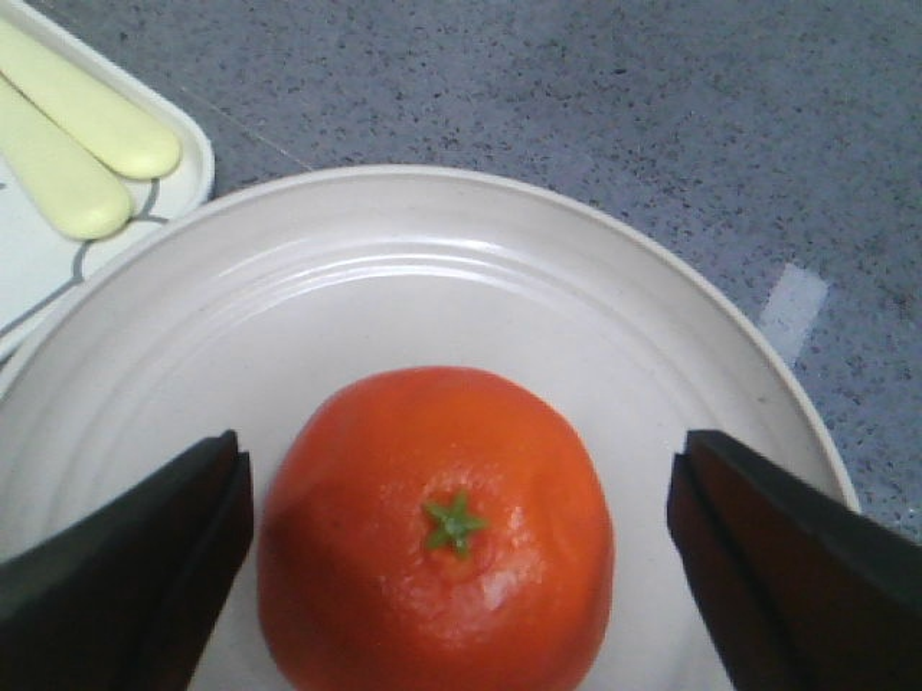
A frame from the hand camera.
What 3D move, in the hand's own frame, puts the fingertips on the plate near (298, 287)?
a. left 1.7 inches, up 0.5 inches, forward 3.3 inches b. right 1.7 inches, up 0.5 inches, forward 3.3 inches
a
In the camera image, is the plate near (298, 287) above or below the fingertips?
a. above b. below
a
